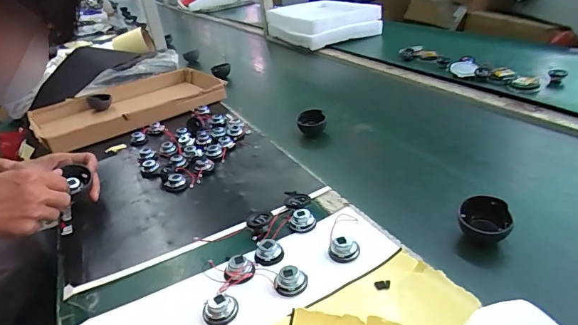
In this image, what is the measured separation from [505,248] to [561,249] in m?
0.077

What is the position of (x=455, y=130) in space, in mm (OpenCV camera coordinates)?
(309, -59, 740)

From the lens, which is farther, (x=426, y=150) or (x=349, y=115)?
(x=349, y=115)

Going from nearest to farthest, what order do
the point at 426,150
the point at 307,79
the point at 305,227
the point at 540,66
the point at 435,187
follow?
the point at 305,227
the point at 435,187
the point at 426,150
the point at 540,66
the point at 307,79

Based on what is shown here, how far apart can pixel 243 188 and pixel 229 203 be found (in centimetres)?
4.2

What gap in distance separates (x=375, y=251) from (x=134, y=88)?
969mm

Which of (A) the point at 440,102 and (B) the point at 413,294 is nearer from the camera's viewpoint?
(B) the point at 413,294

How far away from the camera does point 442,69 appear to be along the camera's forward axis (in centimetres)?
106.0

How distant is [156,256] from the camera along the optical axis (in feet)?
1.647

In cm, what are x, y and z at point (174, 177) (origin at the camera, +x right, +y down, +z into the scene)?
(-19.0, 2.4, 65.9)

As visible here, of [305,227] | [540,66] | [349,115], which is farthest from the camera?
[540,66]

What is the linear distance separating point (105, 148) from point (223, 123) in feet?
0.814

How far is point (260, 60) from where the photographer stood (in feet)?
5.037

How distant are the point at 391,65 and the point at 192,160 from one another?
68.1 centimetres

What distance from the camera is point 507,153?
658 millimetres

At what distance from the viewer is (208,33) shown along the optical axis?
2.482 meters

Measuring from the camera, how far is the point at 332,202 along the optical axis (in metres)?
0.574

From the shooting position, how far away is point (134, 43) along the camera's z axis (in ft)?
4.743

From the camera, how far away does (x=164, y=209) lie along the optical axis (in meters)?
0.613

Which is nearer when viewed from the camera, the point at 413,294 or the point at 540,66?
the point at 413,294

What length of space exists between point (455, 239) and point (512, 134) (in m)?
0.331

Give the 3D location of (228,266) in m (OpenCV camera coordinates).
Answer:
(-0.070, 0.120, 0.460)

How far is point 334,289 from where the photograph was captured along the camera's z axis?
435 mm
